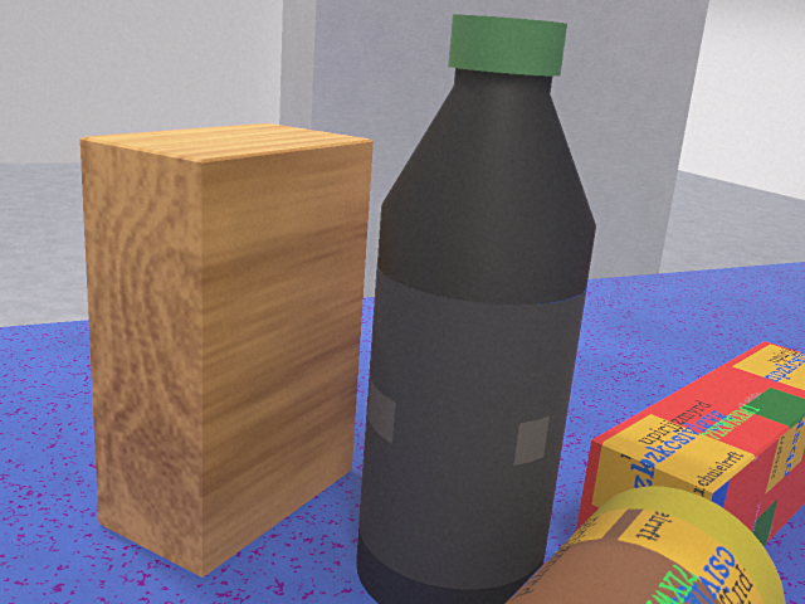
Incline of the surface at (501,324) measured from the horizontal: 90°
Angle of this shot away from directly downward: 72°
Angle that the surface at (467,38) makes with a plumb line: 0°
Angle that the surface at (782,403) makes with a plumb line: 90°
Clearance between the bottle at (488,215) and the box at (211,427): 29 millimetres
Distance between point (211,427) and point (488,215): 103 millimetres
